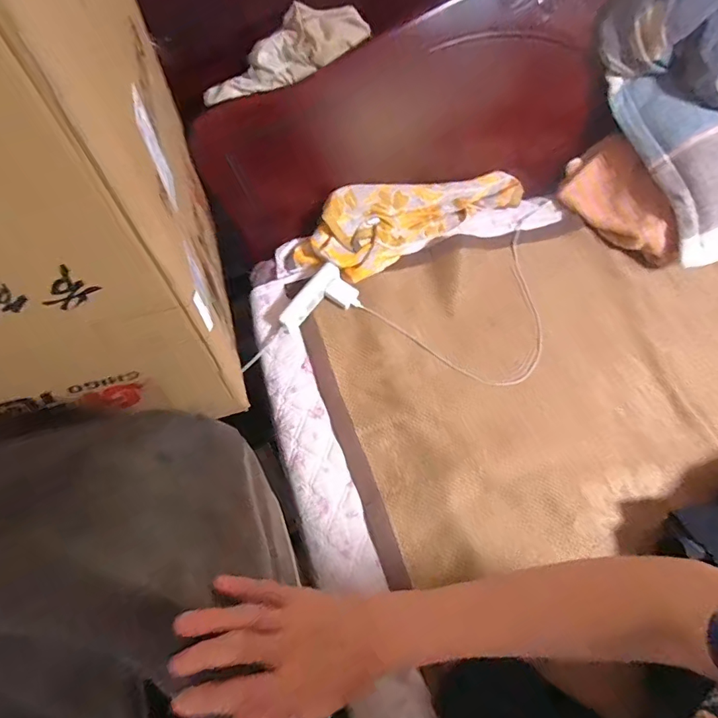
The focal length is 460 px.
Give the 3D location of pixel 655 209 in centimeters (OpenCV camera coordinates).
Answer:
(66.0, -33.2, 103.0)

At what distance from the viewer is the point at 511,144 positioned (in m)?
1.082

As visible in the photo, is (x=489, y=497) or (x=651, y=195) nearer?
(x=489, y=497)

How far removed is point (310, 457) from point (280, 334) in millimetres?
266

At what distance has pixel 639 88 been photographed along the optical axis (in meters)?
0.953

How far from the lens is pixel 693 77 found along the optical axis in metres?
0.908

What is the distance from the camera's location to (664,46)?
0.890 metres

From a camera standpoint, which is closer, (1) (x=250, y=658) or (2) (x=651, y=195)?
(1) (x=250, y=658)

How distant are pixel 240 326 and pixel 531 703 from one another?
90.9 centimetres

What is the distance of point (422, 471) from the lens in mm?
880

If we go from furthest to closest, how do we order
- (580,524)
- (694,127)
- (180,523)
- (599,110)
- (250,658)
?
(599,110) → (694,127) → (580,524) → (180,523) → (250,658)

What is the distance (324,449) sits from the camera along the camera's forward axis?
0.905m

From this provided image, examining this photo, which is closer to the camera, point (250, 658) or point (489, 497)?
point (250, 658)

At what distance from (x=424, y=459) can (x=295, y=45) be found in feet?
2.618

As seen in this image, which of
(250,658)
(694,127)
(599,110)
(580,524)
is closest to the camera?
(250,658)

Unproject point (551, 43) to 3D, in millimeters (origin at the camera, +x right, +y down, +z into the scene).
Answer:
(391, -640, 939)

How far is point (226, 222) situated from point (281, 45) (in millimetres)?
391

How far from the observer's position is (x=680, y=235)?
0.970m

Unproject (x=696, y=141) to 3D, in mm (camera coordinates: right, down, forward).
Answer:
(675, -434, 926)

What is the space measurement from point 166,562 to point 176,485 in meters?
0.069

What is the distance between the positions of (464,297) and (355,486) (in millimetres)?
472

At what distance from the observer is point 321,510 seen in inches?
34.07

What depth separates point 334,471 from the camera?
89.0 cm
